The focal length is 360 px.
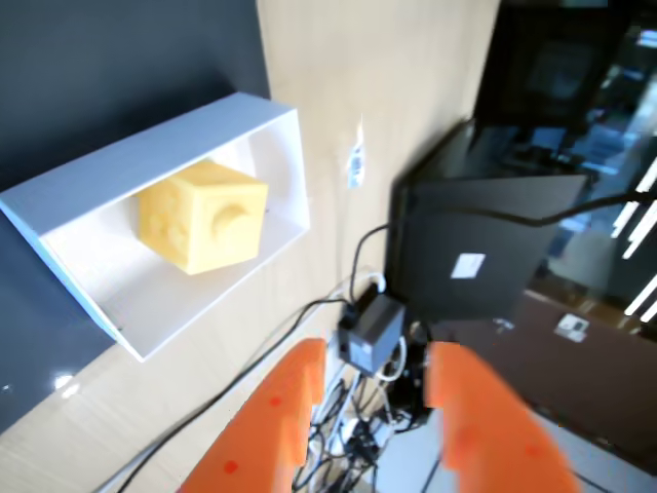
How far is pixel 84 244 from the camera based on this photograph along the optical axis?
0.591 ft

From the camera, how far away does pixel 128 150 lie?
0.540ft

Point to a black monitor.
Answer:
[472, 257]

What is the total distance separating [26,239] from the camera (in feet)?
0.52

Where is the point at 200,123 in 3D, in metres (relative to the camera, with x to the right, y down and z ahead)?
(-0.064, -0.065, 0.182)

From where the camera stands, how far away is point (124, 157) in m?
0.16

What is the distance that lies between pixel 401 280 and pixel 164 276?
380mm

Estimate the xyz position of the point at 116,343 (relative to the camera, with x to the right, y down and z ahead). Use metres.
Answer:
(-0.125, 0.055, 0.214)

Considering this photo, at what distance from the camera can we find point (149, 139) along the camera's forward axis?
6.77 inches

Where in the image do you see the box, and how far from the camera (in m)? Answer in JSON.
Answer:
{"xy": [155, 157], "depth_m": 0.158}

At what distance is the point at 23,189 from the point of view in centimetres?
14.5

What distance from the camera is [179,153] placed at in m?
0.16

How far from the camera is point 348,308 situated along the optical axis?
464 mm

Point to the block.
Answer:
[202,218]
